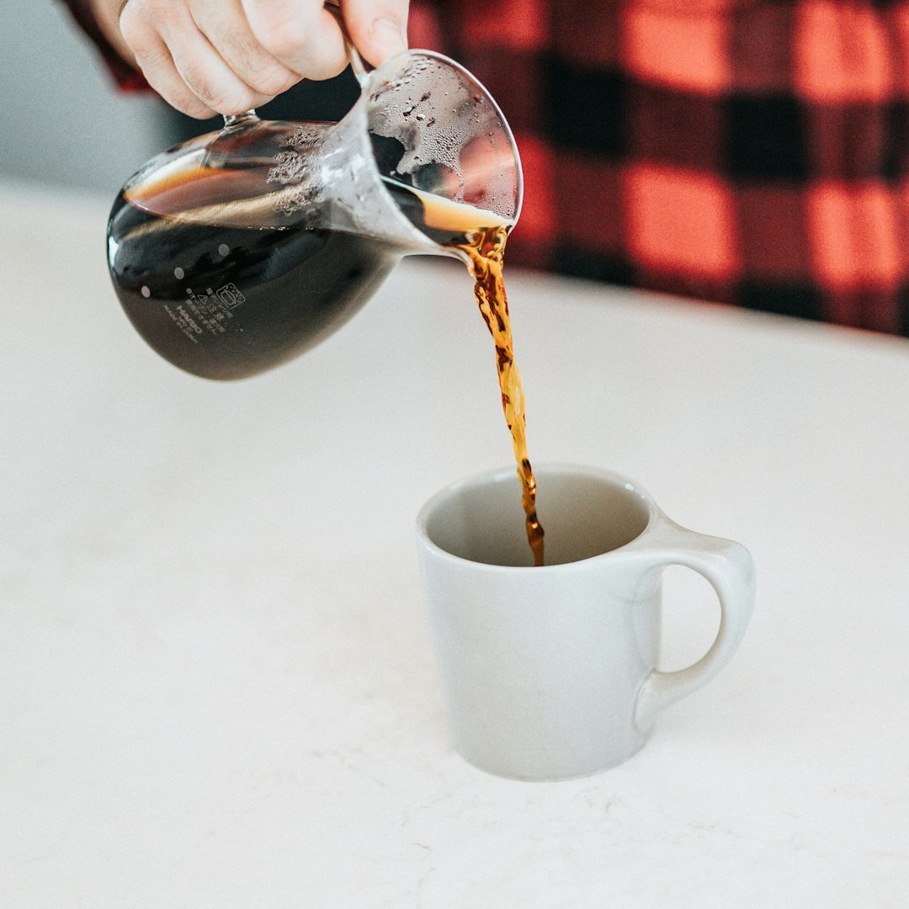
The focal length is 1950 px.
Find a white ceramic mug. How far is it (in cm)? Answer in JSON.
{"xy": [561, 618], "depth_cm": 65.4}
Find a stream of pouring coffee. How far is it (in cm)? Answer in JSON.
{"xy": [492, 306], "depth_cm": 70.4}
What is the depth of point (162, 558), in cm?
84.6
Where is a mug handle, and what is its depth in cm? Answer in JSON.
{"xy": [733, 611], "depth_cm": 65.1}
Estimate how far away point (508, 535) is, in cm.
73.5
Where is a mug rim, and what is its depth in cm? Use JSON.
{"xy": [538, 470], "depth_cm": 72.5}
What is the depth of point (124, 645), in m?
0.776
